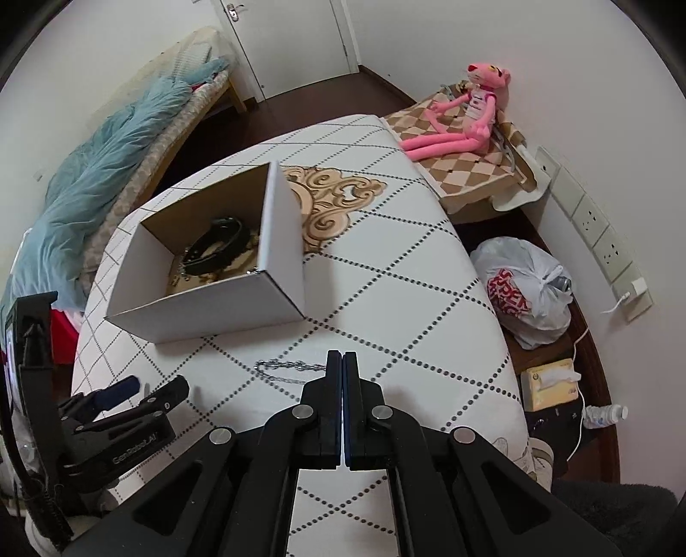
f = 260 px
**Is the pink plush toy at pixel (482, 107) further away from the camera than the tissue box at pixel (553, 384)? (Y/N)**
Y

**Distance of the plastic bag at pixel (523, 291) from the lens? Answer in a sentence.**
The distance from the camera to the plastic bag at pixel (523, 291) comes out to 41.3 centimetres.

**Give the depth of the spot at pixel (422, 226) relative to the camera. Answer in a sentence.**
By my estimate, the spot at pixel (422, 226) is 21.7 centimetres from the camera.

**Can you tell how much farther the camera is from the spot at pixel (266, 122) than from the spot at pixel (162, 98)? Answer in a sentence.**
Behind the spot at pixel (162, 98), at a greater camera distance, sits the spot at pixel (266, 122), by 73.8 centimetres.

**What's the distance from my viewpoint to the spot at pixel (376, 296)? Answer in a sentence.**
The camera is separated from the spot at pixel (376, 296) by 19.7 centimetres.

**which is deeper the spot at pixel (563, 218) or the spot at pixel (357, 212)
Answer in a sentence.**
From the camera's viewpoint, the farther of the spot at pixel (563, 218) and the spot at pixel (357, 212) is the spot at pixel (563, 218).

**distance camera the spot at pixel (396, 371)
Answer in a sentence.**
The estimated depth of the spot at pixel (396, 371) from the camera is 16.7 centimetres.

